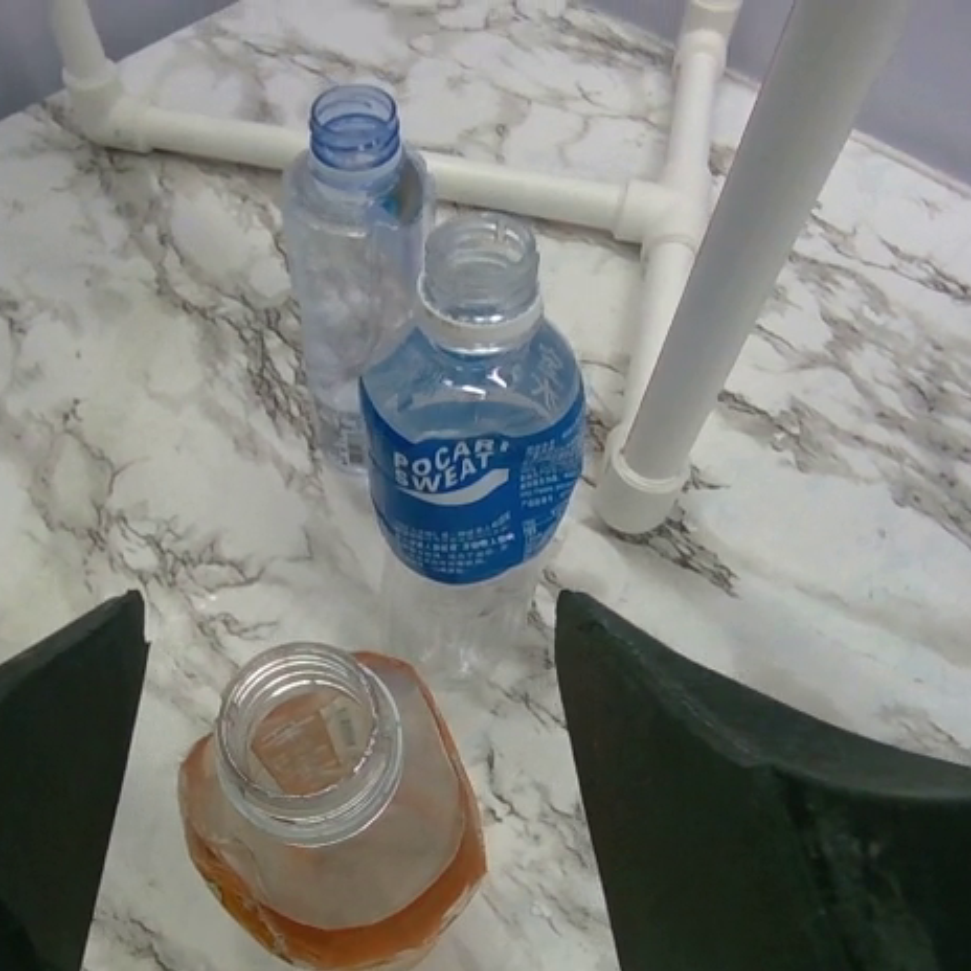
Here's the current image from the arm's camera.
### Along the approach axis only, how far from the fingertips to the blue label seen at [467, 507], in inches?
2.8 inches

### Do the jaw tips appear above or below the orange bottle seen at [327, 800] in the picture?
Above

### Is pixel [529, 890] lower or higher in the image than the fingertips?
Lower

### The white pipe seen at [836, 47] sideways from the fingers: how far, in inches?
4.4 inches right

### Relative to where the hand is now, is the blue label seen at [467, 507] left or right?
Right

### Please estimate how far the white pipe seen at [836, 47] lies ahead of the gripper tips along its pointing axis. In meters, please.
0.122 meters

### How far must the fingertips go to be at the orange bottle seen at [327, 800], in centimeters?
3.5 centimeters

